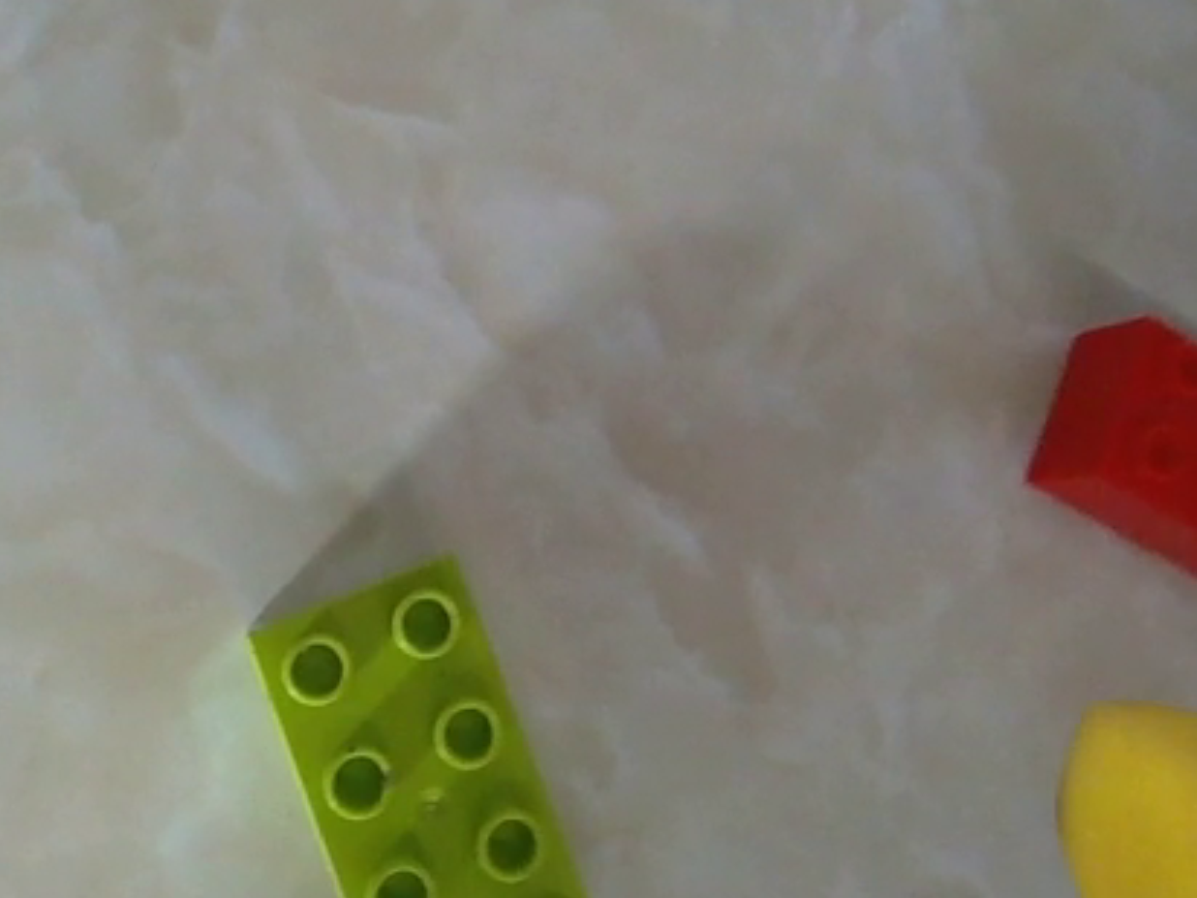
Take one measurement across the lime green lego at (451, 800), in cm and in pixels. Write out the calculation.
True span: about 3.0 cm
Endpoints: (326, 848), (535, 769)
Span in pixels = sqrt((535 - 326)^2 + (848 - 769)^2) = 223 px
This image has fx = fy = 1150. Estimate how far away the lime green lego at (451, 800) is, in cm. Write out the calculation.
Distance from the camera = focal length * true span / span in pixels = 1150 * 3.0 / 223 = 15.5 cm
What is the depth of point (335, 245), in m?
0.190
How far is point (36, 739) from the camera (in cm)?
16.6
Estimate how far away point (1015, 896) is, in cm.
19.2
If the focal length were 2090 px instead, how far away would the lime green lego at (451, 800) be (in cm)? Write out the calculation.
Distance from the camera = focal length * true span / span in pixels = 2090 * 3.0 / 223 = 28.1 cm
